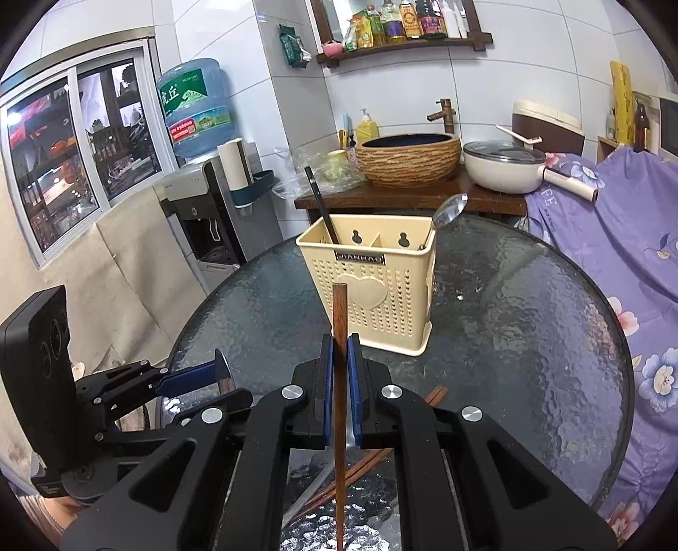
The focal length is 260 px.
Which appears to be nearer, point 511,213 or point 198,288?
point 511,213

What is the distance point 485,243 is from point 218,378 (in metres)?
0.514

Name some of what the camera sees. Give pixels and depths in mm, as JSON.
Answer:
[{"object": "holder", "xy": [373, 293], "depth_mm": 272}, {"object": "chopstick", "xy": [340, 339], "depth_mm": 119}]

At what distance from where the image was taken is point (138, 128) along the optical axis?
0.768m

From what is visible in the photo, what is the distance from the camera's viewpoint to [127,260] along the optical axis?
781mm

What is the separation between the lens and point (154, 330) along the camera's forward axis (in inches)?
35.90

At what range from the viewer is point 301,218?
3.463ft

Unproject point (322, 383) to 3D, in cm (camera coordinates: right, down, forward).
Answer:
(-0.5, 3.7, 8.3)

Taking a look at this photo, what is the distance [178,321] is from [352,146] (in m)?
1.116

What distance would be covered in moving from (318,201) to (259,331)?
0.229 meters

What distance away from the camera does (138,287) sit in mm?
836

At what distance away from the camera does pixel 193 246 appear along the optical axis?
1024mm

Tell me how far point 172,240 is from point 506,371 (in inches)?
47.34

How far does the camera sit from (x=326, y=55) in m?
0.851

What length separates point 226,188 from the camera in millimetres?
826

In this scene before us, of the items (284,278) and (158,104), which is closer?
(284,278)

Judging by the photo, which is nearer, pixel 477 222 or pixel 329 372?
pixel 329 372

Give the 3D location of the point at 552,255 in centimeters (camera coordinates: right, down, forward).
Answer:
(42.7, -3.5, 39.0)
